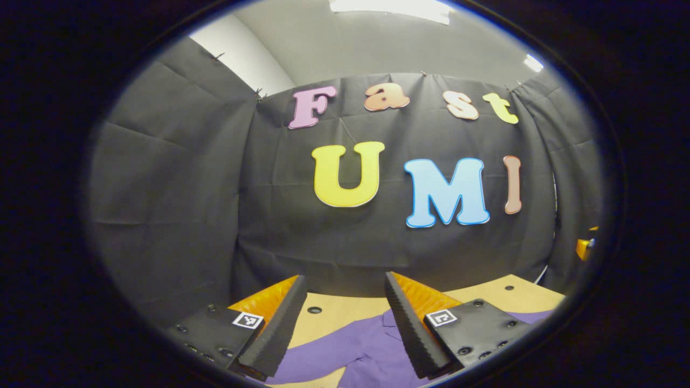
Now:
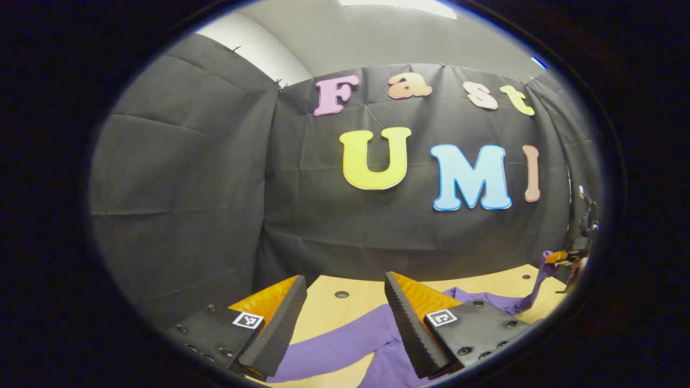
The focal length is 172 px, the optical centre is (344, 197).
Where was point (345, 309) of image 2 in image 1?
[317, 324]
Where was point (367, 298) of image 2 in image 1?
[340, 314]
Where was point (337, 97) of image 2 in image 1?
[313, 109]
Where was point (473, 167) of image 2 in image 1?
[449, 182]
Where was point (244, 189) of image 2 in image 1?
[218, 204]
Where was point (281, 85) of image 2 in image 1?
[261, 95]
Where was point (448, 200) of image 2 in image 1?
[421, 217]
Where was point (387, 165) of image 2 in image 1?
[358, 181]
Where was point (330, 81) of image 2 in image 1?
[308, 92]
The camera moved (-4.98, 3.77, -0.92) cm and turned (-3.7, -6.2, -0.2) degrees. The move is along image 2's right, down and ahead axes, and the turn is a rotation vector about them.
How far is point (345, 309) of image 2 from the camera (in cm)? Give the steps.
In image 1: (317, 324)
Lens distortion: too large to triangulate
Depth by eye ~ 48.4 cm
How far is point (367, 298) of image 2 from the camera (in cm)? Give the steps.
In image 1: (340, 314)
Lens distortion: too large to triangulate
Depth by eye ~ 54.9 cm
